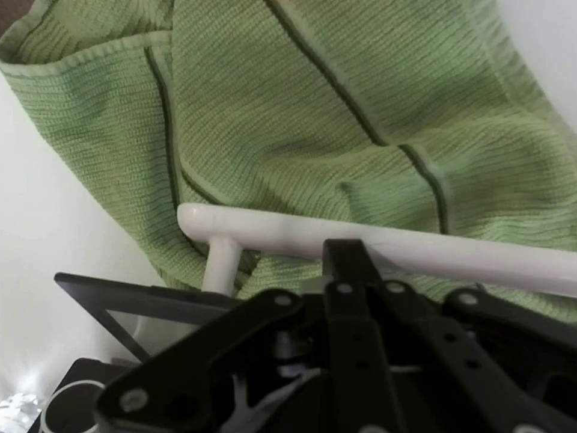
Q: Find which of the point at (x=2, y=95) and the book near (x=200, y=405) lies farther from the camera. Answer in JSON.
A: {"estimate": null}
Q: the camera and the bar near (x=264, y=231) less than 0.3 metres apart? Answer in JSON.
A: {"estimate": true}
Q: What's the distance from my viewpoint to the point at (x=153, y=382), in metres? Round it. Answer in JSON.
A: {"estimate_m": 0.09}
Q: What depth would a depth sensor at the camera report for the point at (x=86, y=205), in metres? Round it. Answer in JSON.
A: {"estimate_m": 0.29}
